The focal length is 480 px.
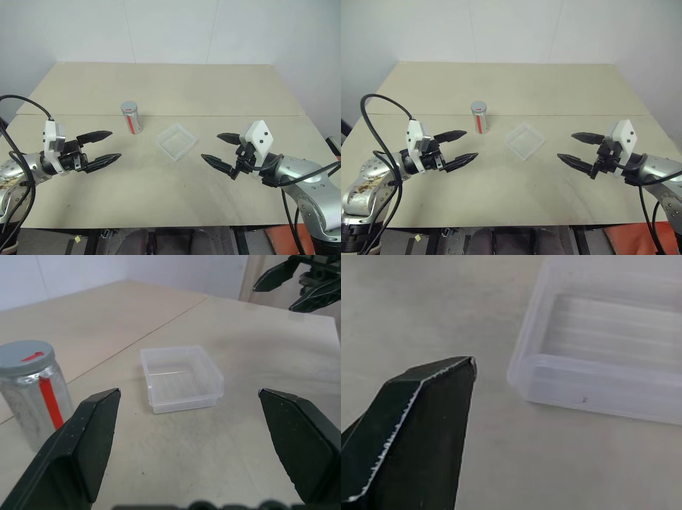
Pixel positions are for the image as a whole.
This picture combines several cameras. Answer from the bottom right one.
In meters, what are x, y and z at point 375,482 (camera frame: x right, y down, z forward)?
(-0.016, 0.012, 0.064)

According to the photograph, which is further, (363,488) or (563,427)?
(563,427)

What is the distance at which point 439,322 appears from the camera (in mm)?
303

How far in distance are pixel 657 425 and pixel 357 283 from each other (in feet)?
0.691

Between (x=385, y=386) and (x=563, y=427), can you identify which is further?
(x=563, y=427)

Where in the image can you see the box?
(622, 324)

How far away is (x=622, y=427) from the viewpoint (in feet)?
0.840

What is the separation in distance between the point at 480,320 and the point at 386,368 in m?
0.063

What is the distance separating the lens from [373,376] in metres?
0.282

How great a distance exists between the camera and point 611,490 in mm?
233

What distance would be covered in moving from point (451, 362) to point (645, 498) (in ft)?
0.535

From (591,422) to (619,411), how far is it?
0.053 ft

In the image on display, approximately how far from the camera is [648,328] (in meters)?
0.292

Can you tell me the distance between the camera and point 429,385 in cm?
8.0

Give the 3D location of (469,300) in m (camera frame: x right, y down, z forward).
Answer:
(-0.026, -0.053, 0.315)

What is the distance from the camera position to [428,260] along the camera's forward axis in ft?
1.106

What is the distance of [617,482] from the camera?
23.6 centimetres
